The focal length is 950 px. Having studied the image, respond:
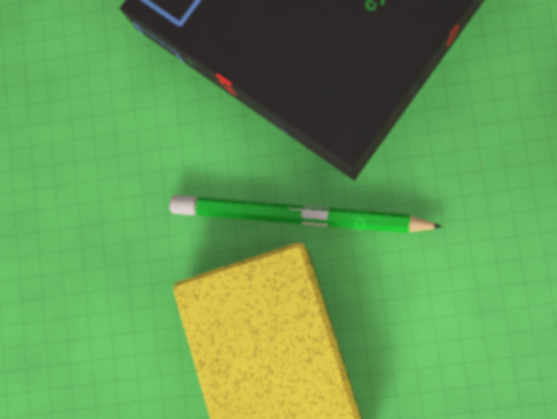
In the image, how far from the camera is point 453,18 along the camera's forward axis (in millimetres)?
394

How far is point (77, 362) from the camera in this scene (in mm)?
425

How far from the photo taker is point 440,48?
39.7cm

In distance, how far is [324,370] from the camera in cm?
38.8

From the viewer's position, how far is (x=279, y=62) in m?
0.401

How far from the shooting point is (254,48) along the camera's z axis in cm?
40.3

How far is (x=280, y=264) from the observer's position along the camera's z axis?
1.299 feet

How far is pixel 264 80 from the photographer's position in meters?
0.400

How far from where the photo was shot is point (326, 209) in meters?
0.415
